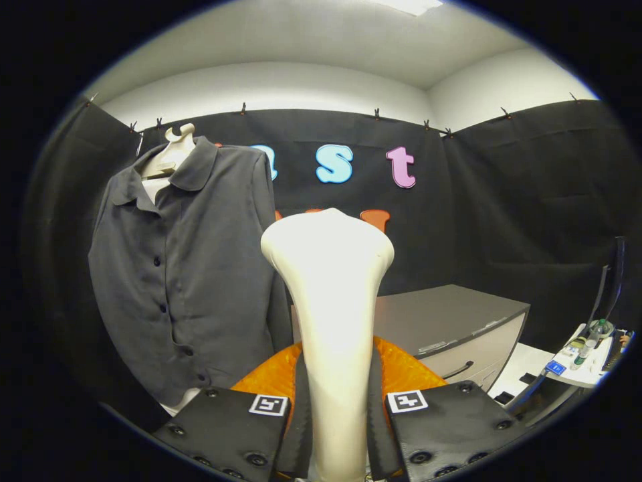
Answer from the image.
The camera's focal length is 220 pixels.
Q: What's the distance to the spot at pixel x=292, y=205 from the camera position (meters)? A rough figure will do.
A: 1.08 meters
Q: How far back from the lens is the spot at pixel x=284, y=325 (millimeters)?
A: 395 millimeters
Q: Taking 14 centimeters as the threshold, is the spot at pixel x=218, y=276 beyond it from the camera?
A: yep
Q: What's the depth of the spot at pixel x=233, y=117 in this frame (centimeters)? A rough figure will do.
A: 105 centimeters
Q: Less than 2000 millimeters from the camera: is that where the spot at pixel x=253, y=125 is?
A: yep
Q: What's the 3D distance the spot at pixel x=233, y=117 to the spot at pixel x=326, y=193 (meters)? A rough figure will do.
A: 0.81 meters
